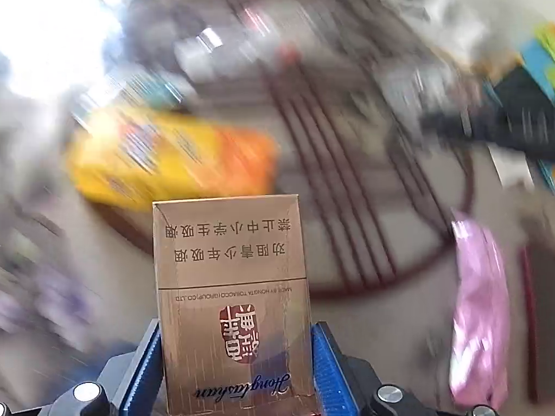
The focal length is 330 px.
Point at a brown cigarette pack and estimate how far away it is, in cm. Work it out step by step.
Position in the image: (237, 321)
Opposite edges: (160, 325), (308, 310)
Size in pixels = sqrt((308 - 160)^2 + (325 - 310)^2) = 149 px
Actual size: about 5.2 cm
Depth = focal length * actual size / size in pixels = 330 * 5.2 / 149 = 11.5 cm
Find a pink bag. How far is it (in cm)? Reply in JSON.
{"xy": [478, 311], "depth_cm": 20.7}
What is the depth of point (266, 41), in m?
0.284
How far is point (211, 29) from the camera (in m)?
0.342
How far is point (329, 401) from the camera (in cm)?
9.2
